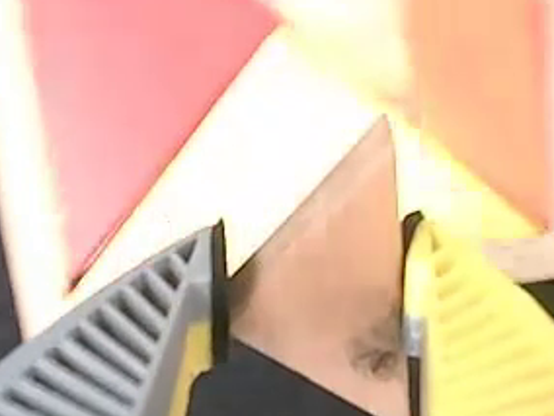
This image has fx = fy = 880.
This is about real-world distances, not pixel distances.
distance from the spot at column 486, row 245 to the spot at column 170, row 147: 7 cm.
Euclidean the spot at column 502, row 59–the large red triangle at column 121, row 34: 8 cm.
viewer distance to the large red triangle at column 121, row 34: 17 cm.
